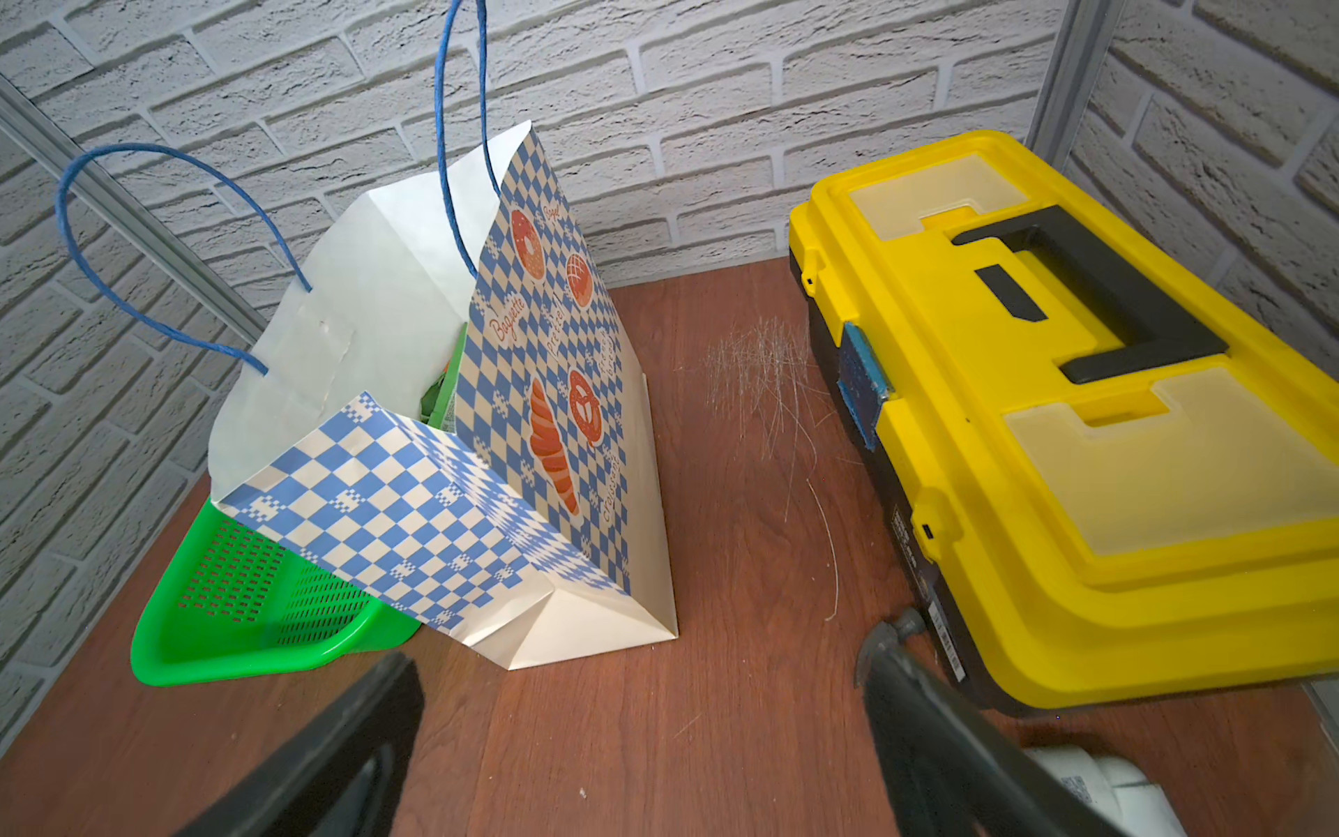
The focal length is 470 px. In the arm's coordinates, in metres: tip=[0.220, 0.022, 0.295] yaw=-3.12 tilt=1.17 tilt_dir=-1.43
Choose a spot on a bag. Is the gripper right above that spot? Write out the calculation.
Bag: at (471, 536)
Where the gripper would land: (774, 782)
Gap right in the image ≈ -0.146 m
Gap up in the image ≈ 0.101 m
Image right, in the arm's axes = (cos(yaw), sin(yaw)) = (cos(-3.12), sin(-3.12)) = (-1.000, -0.022)
Image up, in the arm's axes = (-sin(yaw), cos(yaw)) = (0.022, -1.000)
Move = gap right × image right + gap up × image up = -0.146 × (-1.000, -0.022) + 0.101 × (0.022, -1.000) = (0.148, -0.098) m
Goal = tip + move = (0.220, 0.022) + (0.148, -0.098) = (0.368, -0.076) m
Distance to move = √(0.148² + (-0.098)²) = 0.178 m
Lined up (within 0.02 m)? 0.178 ≥ 0.02, so no
